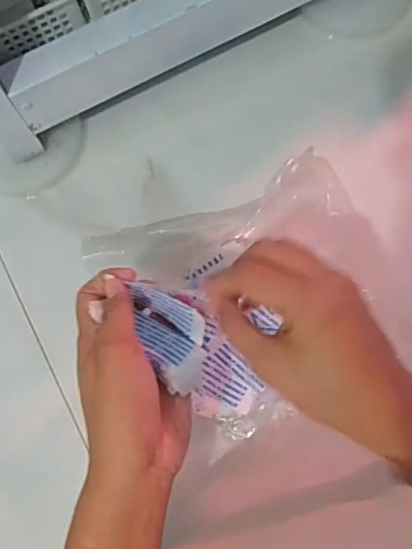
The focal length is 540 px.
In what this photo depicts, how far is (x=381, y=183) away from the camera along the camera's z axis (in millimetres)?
451

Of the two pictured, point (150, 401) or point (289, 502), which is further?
point (289, 502)

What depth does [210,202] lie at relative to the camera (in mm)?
459

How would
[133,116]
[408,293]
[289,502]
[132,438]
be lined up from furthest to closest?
1. [133,116]
2. [408,293]
3. [289,502]
4. [132,438]

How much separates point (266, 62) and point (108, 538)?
391 millimetres

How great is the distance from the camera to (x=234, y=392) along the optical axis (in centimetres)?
39.9

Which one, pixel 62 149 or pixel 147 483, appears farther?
pixel 62 149

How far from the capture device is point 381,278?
0.43 m

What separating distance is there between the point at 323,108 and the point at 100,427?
1.068ft

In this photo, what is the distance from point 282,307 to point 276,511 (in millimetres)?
139

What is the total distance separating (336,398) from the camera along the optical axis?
0.865 feet

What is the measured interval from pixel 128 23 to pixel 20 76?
85 mm

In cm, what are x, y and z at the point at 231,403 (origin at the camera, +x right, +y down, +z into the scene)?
(1.9, 9.8, 39.7)

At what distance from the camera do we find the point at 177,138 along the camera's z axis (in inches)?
18.56

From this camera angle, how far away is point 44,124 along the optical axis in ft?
1.41

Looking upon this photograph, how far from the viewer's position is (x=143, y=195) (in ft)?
1.51

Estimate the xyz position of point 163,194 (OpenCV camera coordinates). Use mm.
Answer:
(-35, -66, 460)

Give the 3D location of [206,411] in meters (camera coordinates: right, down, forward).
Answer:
(0.001, 0.103, 0.395)

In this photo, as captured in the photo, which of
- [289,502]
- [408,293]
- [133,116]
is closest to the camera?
[289,502]

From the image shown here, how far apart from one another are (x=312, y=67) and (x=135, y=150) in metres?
0.17

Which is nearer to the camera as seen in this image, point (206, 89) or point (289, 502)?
point (289, 502)

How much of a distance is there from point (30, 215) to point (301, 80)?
25.6 cm

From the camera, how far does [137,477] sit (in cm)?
27.8
